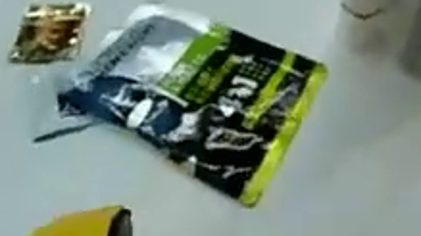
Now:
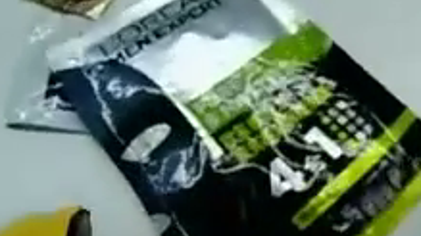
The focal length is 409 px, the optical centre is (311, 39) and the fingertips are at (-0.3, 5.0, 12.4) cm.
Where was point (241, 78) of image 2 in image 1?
[183, 63]
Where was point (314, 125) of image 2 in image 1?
[235, 75]
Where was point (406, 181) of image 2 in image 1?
[301, 88]
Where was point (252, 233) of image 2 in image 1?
[221, 140]
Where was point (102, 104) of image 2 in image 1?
[103, 101]
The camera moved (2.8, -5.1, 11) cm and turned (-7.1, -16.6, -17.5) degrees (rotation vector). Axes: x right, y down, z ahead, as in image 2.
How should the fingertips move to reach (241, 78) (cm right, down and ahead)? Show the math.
Same point in image 1: (183, 63)
Lens distortion: small
Without the rotation = (183, 63) rotated by (7.1, 16.6, 17.5) degrees = (310, -8)
Shift in y = -8 - 78 = -86 px
Pixels from centre = -8 - 39 = -47 px
Depth = (focal length * move down - pixels from centre * move ahead) / shift = (409 * (-5.1) - (-47) * 11) / (-86) = (-2085.9 - (-517)) / (-86) = -1568.9 / (-86) = 18.2 cm
Right of the camera = (x - centre x) * depth / focal length = (241 - 311) * 18.2 / 409 = -3.1 cm
Down from the camera = (y - centre y) * depth / focal length = (78 - 39) * 18.2 / 409 = 1.7 cm
From the fingertips = (right, down, depth) - fingertips = (-3.1, 1.7, 18.2) - (-0.3, 5.0, 12.4) = (-2.8, -3.3, 5.8) cm
Between the fingers? no
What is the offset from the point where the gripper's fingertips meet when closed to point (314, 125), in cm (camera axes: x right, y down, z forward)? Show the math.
Same point in image 1: (235, 75)
Lens distortion: small
Without the rotation = (235, 75) rotated by (7.1, 16.6, 17.5) degrees = (353, 18)
Shift in y = 18 - 125 = -107 px
Pixels from centre = 18 - 39 = -21 px
Depth = (focal length * move down - pixels from centre * move ahead) / shift = (409 * (-5.1) - (-21) * 11) / (-107) = (-2085.9 - (-231)) / (-107) = -1854.9 / (-107) = 17.3 cm
Right of the camera = (x - centre x) * depth / focal length = (314 - 311) * 17.3 / 409 = 0.1 cm
Down from the camera = (y - centre y) * depth / focal length = (125 - 39) * 17.3 / 409 = 3.6 cm
From the fingertips = (right, down, depth) - fingertips = (0.1, 3.6, 17.3) - (-0.3, 5.0, 12.4) = (0.4, -1.4, 4.9) cm
Between the fingers? no
